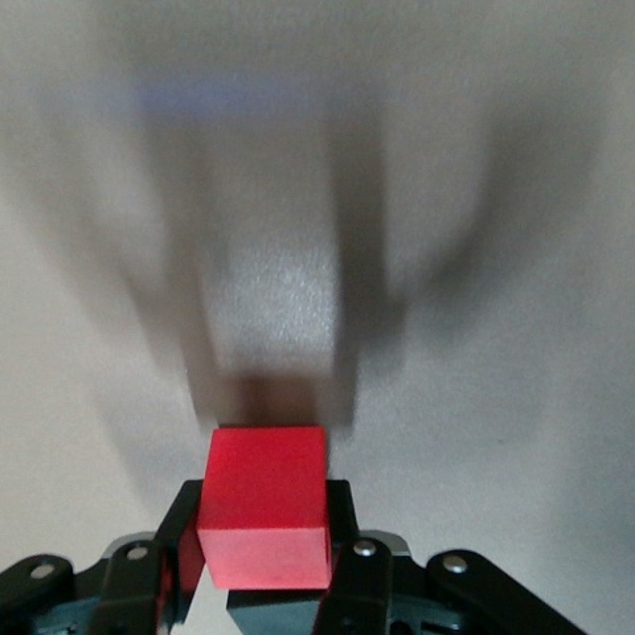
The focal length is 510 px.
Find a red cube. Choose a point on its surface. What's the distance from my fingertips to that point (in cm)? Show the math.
Where the fingertips would meet: pixel (265, 506), depth ≈ 16.4 cm
Red cube: pixel (269, 506), depth ≈ 14.1 cm
Ahead = object depth − fingertip depth = 14.1 − 16.4 = -2.3 cm
Right of the fingertips ≈ 0.2 cm
Down from the fingertips ≈ -0.8 cm
Distance = √(ahead² + right² + down²) = √((-2.3)² + 0.2² + (-0.8)²) = 2.4 cm
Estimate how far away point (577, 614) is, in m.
0.236
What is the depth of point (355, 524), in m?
0.131
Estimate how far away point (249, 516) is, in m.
0.139
